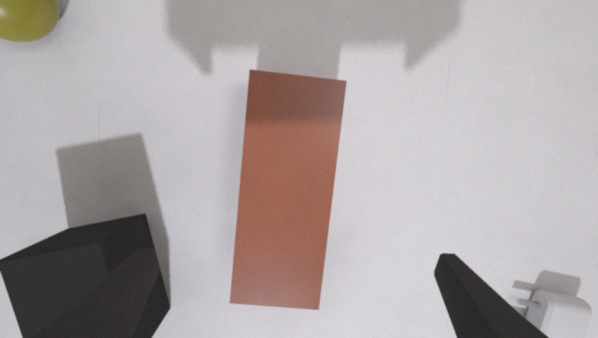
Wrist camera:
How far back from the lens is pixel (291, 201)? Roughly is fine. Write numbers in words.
Seven inches.
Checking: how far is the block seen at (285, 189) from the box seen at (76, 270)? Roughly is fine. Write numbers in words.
Four inches.
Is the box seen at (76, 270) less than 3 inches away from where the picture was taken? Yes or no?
No.
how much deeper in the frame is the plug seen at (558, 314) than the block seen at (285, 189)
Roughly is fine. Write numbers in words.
Two inches.
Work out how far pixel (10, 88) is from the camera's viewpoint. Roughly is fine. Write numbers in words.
Eight inches.
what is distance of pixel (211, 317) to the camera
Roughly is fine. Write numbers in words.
Nine inches.
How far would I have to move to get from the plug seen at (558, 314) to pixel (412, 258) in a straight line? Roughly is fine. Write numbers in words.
Four inches.
